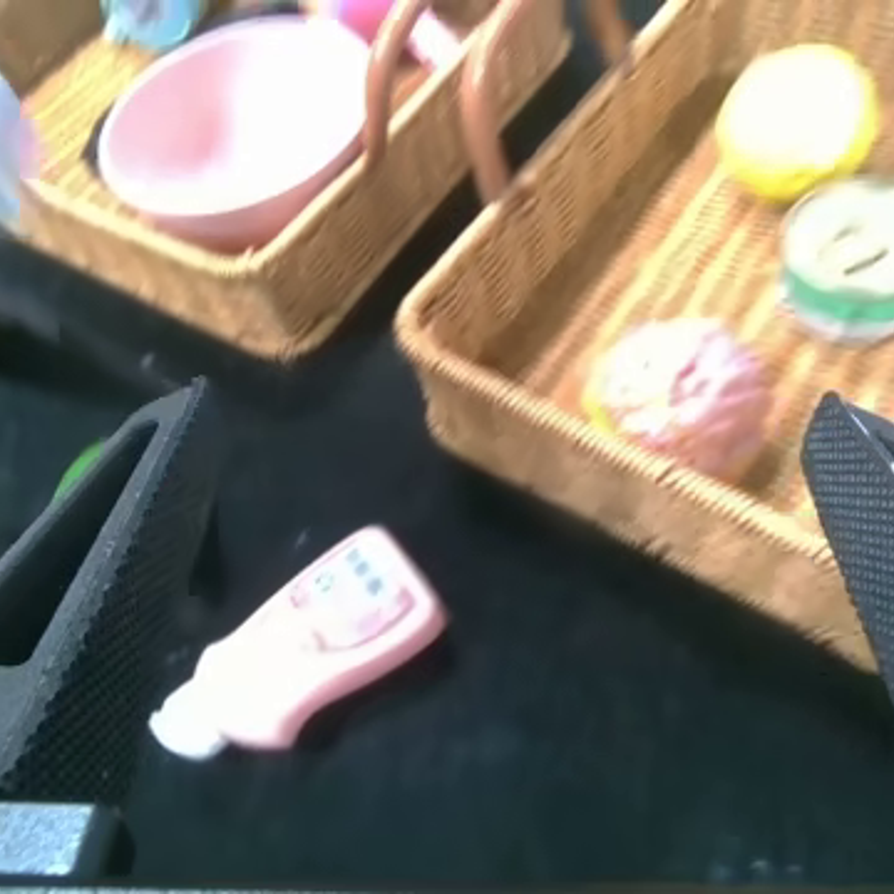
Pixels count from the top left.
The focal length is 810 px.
the bottle span: 11.6 centimeters
grip width for the bottle: 4.7 centimeters
